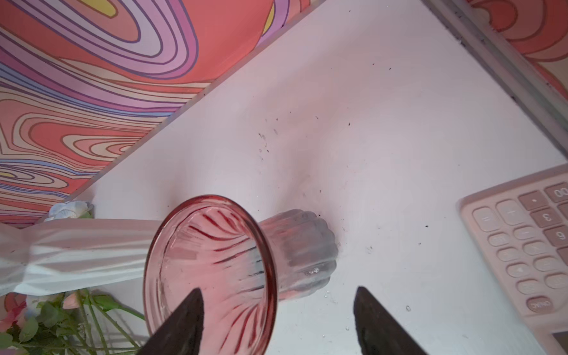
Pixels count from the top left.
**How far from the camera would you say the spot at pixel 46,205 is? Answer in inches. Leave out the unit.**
24.3

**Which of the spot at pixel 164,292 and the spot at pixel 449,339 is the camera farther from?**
spot at pixel 449,339

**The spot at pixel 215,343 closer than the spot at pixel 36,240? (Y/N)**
Y.

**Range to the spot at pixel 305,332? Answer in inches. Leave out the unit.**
11.8

